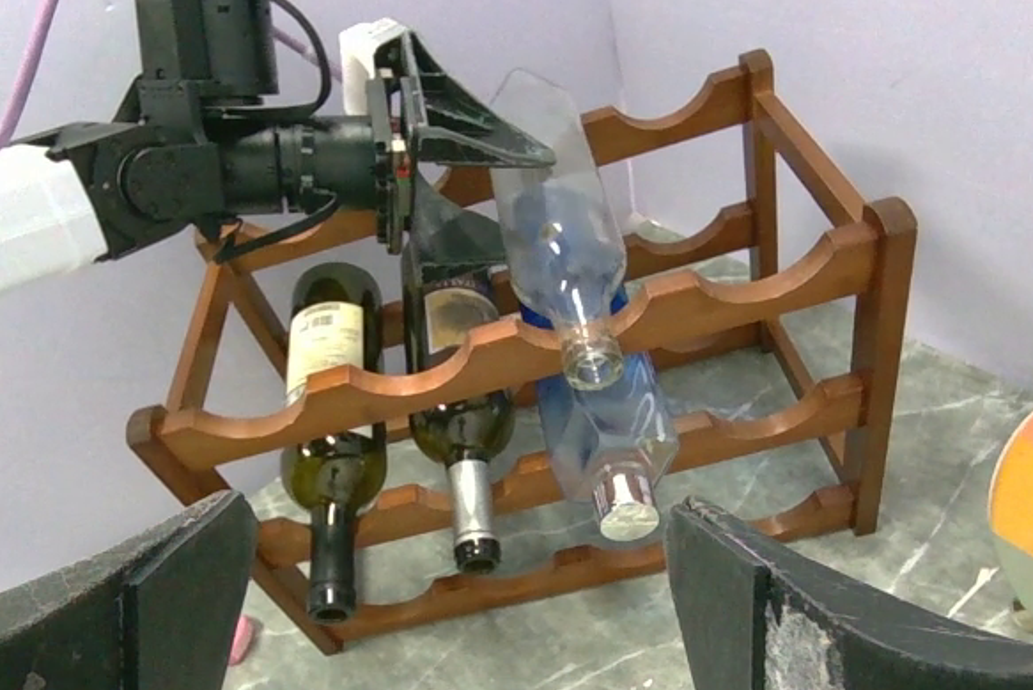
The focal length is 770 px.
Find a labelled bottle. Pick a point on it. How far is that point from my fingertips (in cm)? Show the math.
Where the fingertips would meet: at (458, 515), depth ≈ 14.9 cm
Labelled bottle: at (608, 426), depth ≈ 42.6 cm
Forward = object depth − fingertip depth = 42.6 − 14.9 = 27.7 cm
Right of the fingertips ≈ 7.2 cm
Down from the fingertips ≈ -1.4 cm
Total distance = √(forward² + right² + down²) = √(27.7² + 7.2² + (-1.4)²) = 28.7 cm
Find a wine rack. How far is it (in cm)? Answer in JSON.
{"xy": [691, 320], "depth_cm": 41.1}
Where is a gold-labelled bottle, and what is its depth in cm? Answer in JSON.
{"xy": [335, 465], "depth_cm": 51.8}
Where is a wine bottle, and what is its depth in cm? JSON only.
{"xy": [461, 430], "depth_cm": 50.8}
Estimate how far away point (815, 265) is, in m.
0.395
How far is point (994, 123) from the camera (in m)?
0.514
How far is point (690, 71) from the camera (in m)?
0.725
